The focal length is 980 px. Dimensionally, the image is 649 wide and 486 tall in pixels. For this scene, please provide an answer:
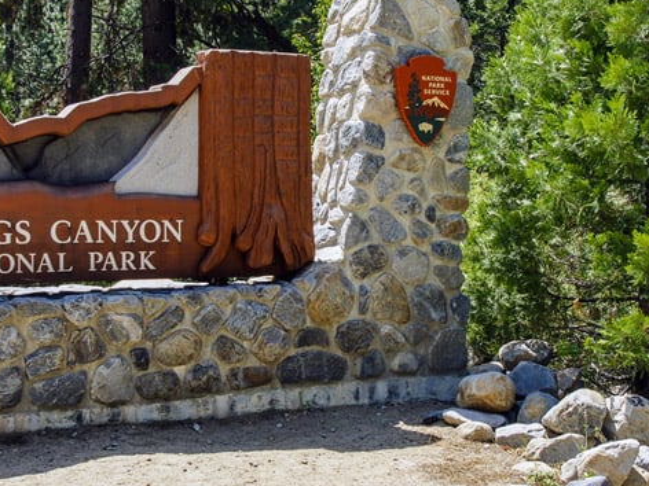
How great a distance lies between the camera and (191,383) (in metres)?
6.08

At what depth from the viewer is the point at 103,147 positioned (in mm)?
6125

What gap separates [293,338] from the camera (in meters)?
6.42

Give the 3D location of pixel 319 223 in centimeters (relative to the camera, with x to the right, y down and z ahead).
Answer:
(-4, -15, 721)

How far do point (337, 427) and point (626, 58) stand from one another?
303 cm

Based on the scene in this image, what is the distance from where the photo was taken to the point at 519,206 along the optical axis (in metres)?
7.30

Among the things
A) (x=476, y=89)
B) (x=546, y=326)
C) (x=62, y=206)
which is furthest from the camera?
(x=476, y=89)

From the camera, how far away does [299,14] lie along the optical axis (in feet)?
48.0

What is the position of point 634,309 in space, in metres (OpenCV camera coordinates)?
(2.12, 0.46, 6.71)

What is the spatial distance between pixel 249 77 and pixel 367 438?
241cm

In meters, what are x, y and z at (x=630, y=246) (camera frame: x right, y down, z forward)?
(1.94, 0.02, 6.23)

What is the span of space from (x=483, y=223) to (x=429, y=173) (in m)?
0.84

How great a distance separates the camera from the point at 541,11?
23.6ft

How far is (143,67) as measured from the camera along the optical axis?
575 inches

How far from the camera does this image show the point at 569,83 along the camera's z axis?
22.1 feet

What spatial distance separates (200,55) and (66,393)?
2.26m

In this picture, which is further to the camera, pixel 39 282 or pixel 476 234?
pixel 476 234

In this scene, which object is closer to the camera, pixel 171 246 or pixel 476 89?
pixel 171 246

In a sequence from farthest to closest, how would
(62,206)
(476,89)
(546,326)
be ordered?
(476,89) > (546,326) > (62,206)

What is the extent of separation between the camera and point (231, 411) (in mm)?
6229

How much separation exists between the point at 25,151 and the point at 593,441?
12.5ft

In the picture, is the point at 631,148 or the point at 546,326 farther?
the point at 546,326

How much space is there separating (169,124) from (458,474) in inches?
110
